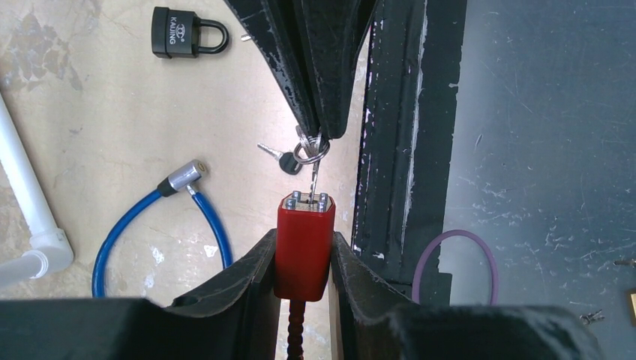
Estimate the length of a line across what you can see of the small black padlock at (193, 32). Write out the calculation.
Real span: about 8.7 cm
Edge pixels: (151, 32), (227, 32)
Span in the image = 227 - 151 = 76 px
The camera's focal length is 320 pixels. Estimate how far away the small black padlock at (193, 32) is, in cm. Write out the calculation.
Distance from the camera = focal length * real span / span in the image = 320 * 8.7 / 76 = 36.6 cm
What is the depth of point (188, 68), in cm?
40.7
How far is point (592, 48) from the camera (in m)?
0.394
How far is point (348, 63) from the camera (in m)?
0.095
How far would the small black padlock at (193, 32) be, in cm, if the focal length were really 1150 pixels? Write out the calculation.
Distance from the camera = focal length * real span / span in the image = 1150 * 8.7 / 76 = 131.6 cm
